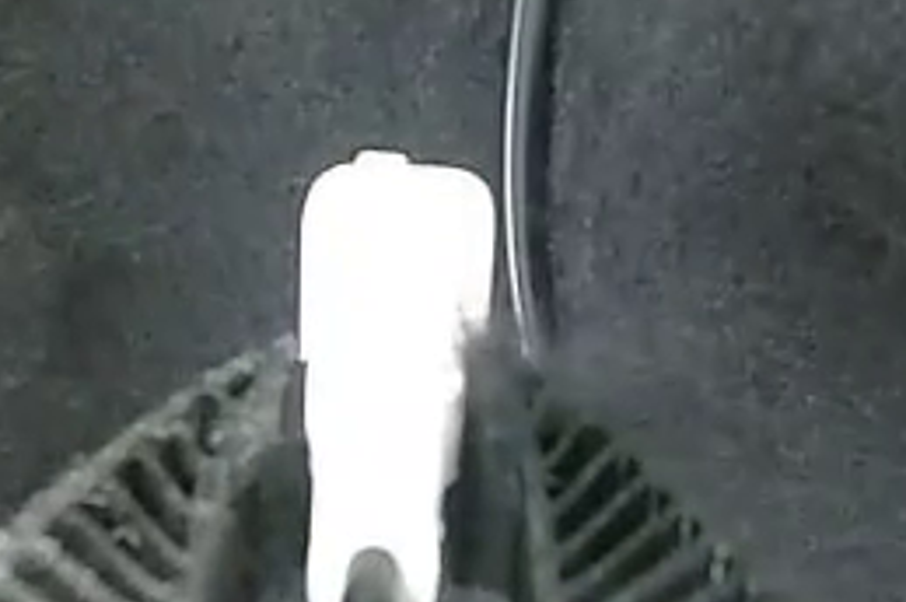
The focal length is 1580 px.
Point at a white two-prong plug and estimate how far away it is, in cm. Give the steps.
Location: (393, 358)
Edge pixels: (306, 394), (463, 405)
Span in the image = √((463 − 306)² + (405 − 394)²) = 157 px
Physical span ≈ 1.2 cm
Distance from the camera = focal length × physical span ÷ span in the image = 1580 × 1.2 ÷ 157 = 12.1 cm
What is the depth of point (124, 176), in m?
0.187
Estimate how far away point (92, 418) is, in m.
0.190
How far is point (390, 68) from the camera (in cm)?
18.2
